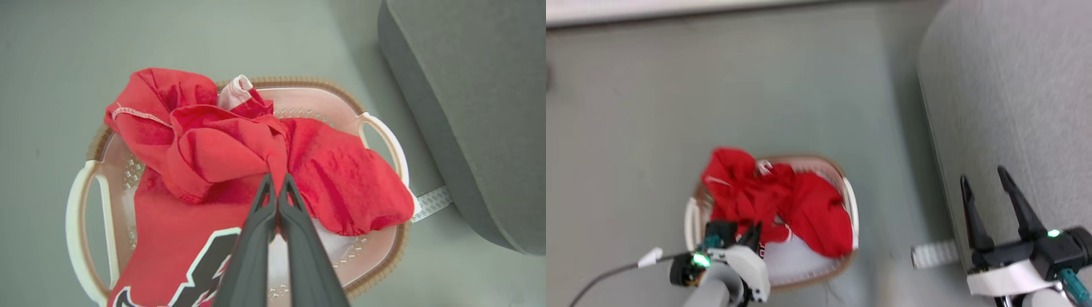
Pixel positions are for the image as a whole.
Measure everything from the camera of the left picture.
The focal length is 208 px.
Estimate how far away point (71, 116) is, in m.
0.315
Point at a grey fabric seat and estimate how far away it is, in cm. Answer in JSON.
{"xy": [469, 94], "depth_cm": 29.8}
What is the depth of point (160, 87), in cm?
18.6
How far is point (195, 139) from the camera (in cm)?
13.1
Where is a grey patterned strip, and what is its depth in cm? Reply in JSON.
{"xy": [432, 199], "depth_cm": 42.9}
